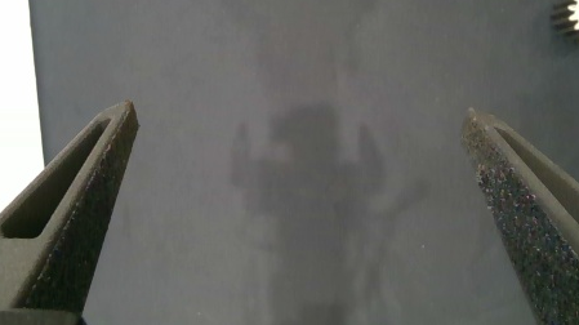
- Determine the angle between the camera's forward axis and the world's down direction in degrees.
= 10
